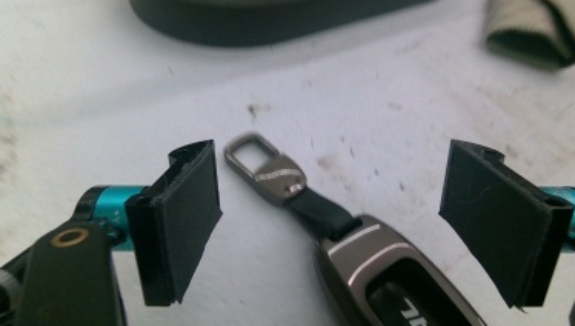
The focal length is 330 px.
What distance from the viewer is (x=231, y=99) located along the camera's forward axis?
18.7 cm

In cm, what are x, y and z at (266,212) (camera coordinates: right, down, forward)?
(-0.9, 2.2, 14.5)

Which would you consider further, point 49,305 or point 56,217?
point 56,217

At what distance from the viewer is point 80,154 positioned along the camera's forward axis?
15.6 cm

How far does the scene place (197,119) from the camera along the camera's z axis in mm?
175

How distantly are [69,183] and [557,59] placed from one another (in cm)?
32.1

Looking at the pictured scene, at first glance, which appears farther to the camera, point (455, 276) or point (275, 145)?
point (275, 145)

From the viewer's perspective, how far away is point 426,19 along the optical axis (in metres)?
0.27

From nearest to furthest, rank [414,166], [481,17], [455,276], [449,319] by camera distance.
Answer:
[449,319] < [455,276] < [414,166] < [481,17]

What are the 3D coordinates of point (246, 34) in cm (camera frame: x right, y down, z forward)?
(-2.5, -8.0, 20.8)

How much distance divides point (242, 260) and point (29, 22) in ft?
0.69

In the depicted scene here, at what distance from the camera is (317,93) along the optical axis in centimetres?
19.6

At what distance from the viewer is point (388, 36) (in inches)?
9.62

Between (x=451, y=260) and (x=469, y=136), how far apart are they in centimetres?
8.1

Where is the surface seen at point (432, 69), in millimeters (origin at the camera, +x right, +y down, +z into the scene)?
(99, -64, 222)

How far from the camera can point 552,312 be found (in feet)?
0.42

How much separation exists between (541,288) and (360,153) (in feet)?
0.35

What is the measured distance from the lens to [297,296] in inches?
4.98

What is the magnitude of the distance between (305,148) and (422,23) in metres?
0.17

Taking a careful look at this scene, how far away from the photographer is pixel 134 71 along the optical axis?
7.63 inches

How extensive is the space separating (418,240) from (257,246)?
70mm

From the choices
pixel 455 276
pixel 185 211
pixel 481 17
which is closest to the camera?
pixel 185 211

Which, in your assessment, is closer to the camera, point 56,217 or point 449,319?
point 449,319
